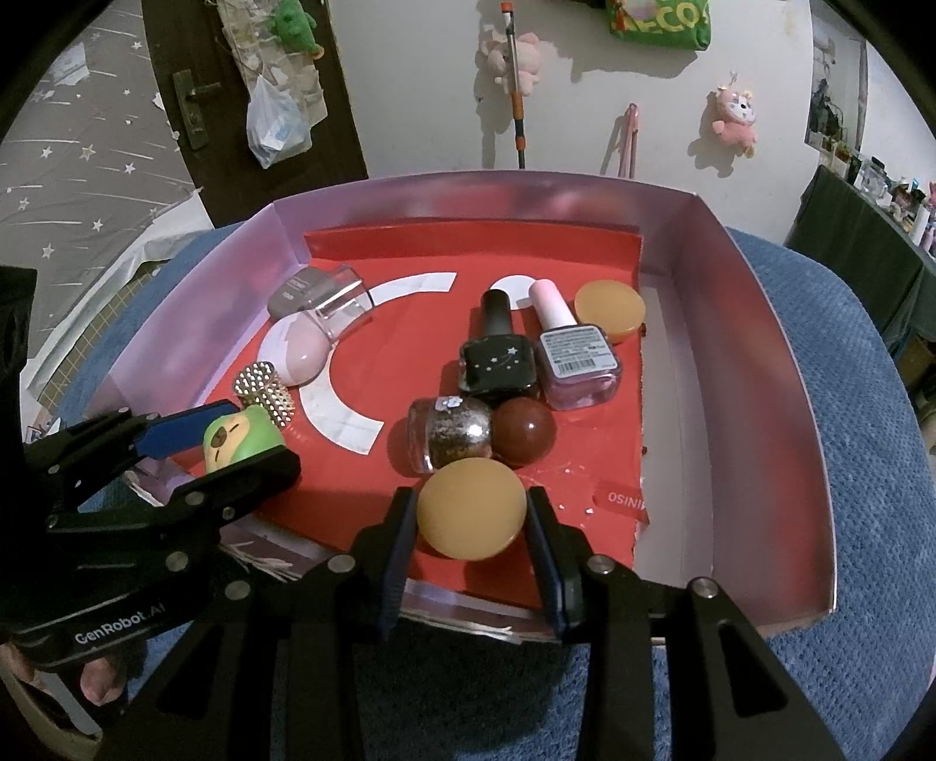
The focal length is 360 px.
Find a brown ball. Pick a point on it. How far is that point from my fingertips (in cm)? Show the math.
Where the fingertips would meet: pixel (471, 505), depth ≈ 12.9 cm
Brown ball: pixel (523, 431), depth ≈ 13.0 cm
Ahead = object depth − fingertip depth = 13.0 − 12.9 = 0.1 cm
Right of the fingertips ≈ 1.9 cm
Down from the fingertips ≈ -2.8 cm
Distance = √(ahead² + right² + down²) = √(0.1² + 1.9² + (-2.8)²) = 3.4 cm
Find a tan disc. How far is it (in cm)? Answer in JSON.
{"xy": [608, 307], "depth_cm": 16.8}
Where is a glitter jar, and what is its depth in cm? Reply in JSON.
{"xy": [450, 432], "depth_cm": 13.2}
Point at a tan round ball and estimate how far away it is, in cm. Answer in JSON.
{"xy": [472, 508], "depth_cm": 11.4}
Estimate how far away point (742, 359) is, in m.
0.116
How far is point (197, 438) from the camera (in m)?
0.138
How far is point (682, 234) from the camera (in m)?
0.177
